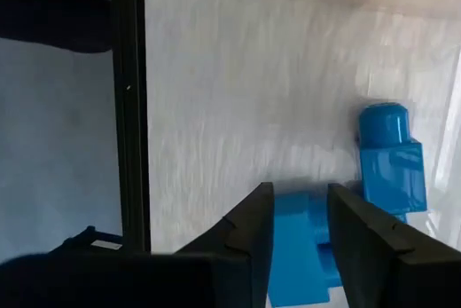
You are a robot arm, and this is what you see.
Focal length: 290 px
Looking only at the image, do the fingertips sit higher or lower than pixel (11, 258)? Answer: Higher
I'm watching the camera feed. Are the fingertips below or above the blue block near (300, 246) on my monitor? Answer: Above
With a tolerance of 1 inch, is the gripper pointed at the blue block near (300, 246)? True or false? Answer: False
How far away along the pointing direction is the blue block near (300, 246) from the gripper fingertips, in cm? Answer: 4.8
